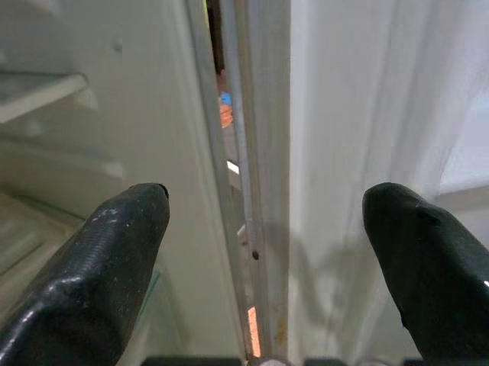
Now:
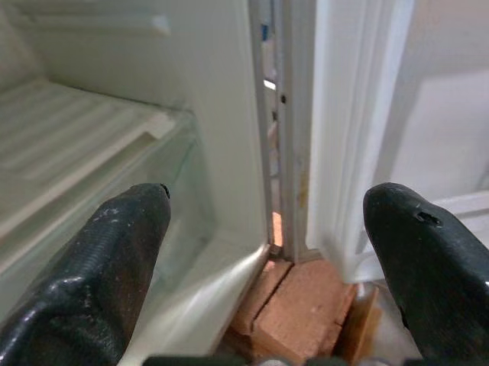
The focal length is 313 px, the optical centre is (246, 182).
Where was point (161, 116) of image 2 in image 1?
hidden
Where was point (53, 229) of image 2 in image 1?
out of view
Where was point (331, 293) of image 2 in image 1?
out of view
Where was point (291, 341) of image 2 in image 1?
out of view
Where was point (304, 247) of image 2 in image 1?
out of view
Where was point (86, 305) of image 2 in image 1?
on the gripper
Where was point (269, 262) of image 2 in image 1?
out of view
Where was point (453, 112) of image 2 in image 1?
hidden
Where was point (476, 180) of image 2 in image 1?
hidden
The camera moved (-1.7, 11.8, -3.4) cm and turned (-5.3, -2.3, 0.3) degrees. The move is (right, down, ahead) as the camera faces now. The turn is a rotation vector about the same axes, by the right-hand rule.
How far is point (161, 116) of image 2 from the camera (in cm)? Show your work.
Same point in image 1: hidden, so can't triangulate
Depth ≈ 31.7 cm
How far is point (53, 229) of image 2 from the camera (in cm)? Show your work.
Same point in image 1: out of view, so can't triangulate
Depth ≈ 24.6 cm
